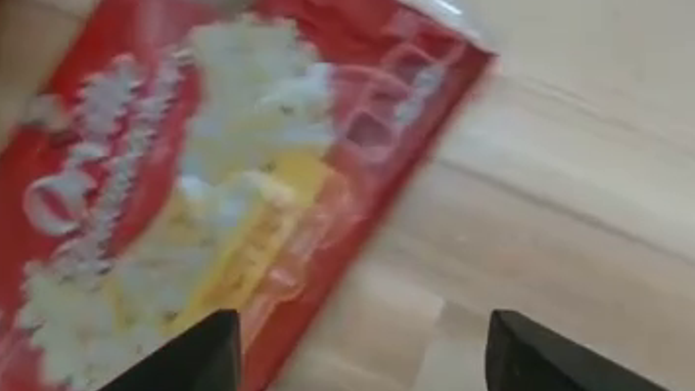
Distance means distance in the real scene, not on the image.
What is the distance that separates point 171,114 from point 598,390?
0.390ft

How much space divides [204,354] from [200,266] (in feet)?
0.24

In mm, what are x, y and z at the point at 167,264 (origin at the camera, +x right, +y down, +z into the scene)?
(-45, 17, 155)

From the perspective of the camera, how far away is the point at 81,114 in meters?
0.16

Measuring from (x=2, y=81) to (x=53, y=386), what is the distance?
9.1 centimetres

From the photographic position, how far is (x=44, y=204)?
0.524 feet

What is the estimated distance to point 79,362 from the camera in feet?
0.51

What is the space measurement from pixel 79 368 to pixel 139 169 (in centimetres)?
5.3

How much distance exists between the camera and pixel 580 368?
82 millimetres

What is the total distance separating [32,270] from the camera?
158mm

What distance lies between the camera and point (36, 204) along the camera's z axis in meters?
0.16

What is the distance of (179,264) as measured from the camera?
155mm

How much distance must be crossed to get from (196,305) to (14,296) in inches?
1.96

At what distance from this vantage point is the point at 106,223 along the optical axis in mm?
157

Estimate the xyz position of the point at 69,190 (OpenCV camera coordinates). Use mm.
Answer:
(-72, -1, 159)

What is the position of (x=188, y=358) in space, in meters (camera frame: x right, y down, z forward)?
(-0.021, 0.021, 0.081)

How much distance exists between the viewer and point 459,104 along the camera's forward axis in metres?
0.15
